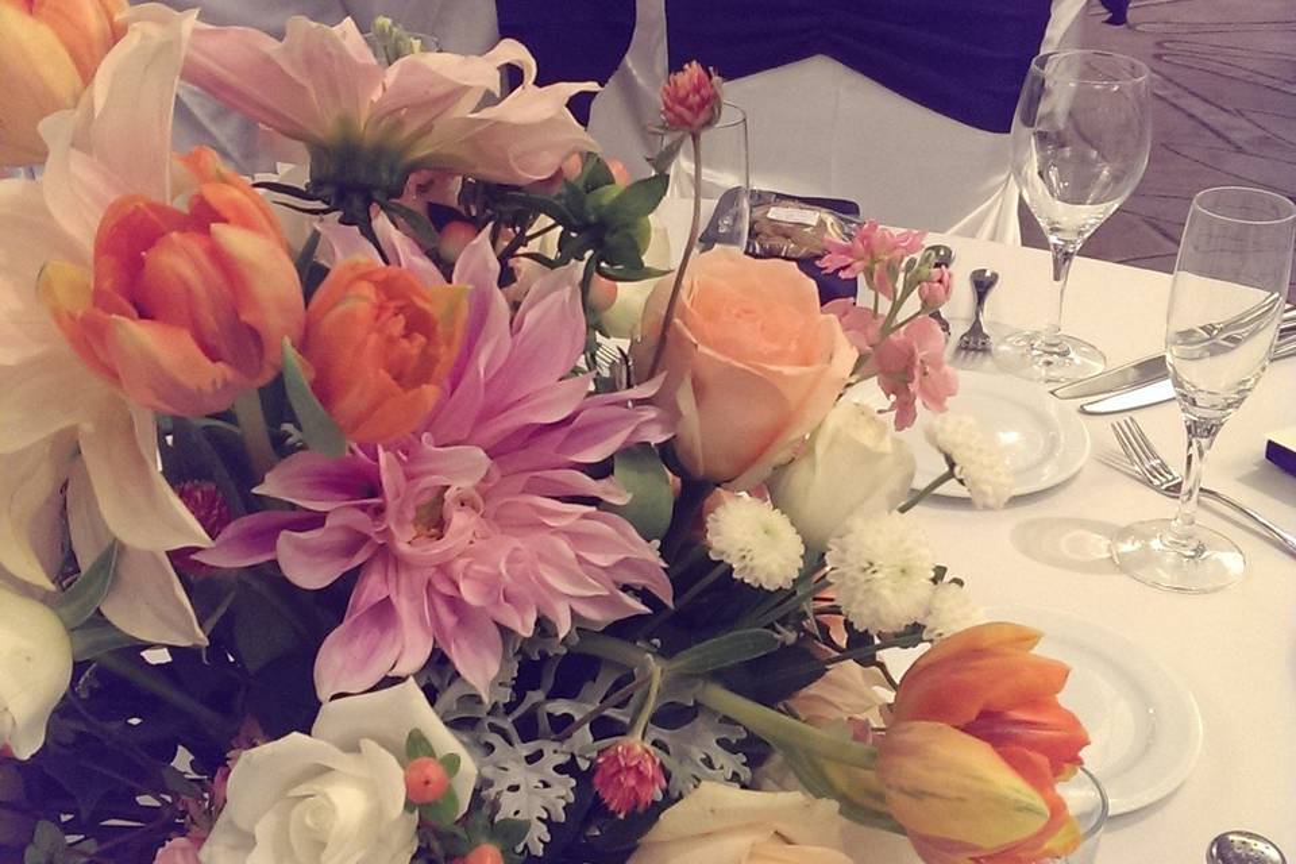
Where along the depth axis is the metal cutlery seen at <976, 328>, counting from the camera? Tell me briefly.

It's 1167 mm away.

How far away does the white dinner plate seen at <1015, 429> sit from the point where this was shot? Tell me briefly.

1076 mm, roughly.

What's the camera depth reading for the pink dahlia seen at <469, 502>? Tell me briefly.

It's 679 mm away.

Find the depth of the orange tulip seen at <182, 294>. Tell me briefly.

I'd say 626 mm.

how far is it the pink dahlia seen at <469, 502> to the orange tulip seen at <182, 294>
Tell me briefly.

They're about 118 mm apart.

Which object has the greater depth, pixel <404, 566> or the snack package? Tell me briefly.

The snack package sits farther back.

How far away from the viewer does the clear glassware seen at <1073, 182> sit? Tell me briefly.

Somewhere near 1170 mm.

Depth reading at pixel <848, 497>? Tell me briefly.

It's roughly 709 mm from the lens.

